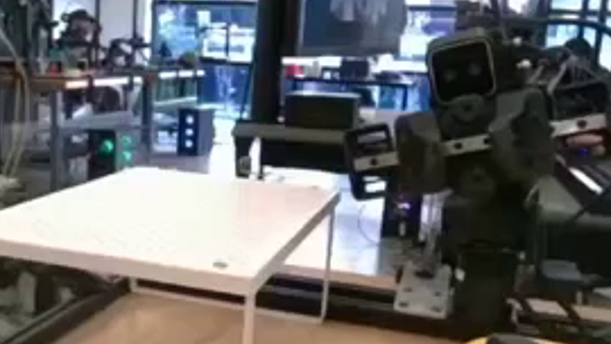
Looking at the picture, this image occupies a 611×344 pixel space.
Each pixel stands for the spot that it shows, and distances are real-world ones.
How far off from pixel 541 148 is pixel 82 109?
4.118m

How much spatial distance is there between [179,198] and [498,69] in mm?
267

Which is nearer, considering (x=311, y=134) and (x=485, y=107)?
(x=485, y=107)

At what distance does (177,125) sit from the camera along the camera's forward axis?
4665mm

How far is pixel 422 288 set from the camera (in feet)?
2.644

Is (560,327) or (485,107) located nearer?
(485,107)

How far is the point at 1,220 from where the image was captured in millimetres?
491

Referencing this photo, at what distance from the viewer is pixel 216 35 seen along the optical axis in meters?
4.696

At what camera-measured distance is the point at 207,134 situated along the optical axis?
15.428 ft

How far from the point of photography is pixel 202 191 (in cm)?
64.5

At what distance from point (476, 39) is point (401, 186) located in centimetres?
11.8

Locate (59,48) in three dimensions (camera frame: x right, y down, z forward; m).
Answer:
(-1.487, -0.750, 4.334)

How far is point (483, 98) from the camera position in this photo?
1.882 feet

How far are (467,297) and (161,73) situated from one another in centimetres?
408.3

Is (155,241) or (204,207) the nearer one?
(155,241)

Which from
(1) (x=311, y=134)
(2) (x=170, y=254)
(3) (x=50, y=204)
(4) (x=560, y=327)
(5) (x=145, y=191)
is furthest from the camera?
(1) (x=311, y=134)

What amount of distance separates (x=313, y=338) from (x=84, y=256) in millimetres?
312

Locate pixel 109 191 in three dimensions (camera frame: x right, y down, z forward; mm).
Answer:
(-170, 16, 621)

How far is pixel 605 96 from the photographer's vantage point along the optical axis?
1.782ft

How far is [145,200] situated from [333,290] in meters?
0.283

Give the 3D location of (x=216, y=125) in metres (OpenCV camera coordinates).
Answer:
(-0.583, -0.293, 4.713)

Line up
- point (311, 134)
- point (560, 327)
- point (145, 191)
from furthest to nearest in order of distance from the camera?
point (311, 134) → point (560, 327) → point (145, 191)

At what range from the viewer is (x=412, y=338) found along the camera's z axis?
0.711 meters
